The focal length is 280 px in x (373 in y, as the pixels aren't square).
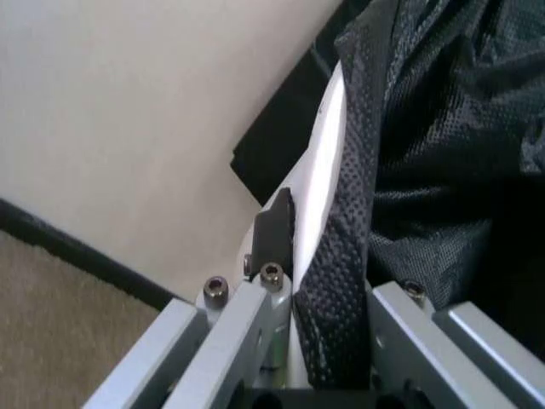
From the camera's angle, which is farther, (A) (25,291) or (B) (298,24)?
(A) (25,291)

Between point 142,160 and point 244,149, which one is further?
point 142,160

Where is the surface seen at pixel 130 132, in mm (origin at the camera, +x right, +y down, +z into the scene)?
(-197, -79, 385)

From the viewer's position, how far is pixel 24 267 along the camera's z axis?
45.5cm

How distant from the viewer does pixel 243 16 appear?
0.315 m

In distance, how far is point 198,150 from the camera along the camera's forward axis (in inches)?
15.89

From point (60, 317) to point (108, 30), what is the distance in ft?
1.202

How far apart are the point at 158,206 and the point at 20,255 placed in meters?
0.244

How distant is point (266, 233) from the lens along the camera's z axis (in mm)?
112

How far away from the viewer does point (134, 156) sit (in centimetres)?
40.4

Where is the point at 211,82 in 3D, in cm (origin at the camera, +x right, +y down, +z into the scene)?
(-7.6, -12.1, 35.4)

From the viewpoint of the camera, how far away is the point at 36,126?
37.4 centimetres

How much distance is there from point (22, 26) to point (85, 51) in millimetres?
65

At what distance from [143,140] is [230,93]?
0.138m

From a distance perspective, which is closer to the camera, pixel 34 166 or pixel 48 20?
pixel 48 20

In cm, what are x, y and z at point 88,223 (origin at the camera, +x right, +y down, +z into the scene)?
(-31.1, 2.0, 46.5)

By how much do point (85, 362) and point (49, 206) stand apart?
20.3 centimetres

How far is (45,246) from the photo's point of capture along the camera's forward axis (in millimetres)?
478

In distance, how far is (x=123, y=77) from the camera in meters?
0.346

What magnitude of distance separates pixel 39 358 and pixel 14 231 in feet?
0.545

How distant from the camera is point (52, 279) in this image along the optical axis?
0.476 m
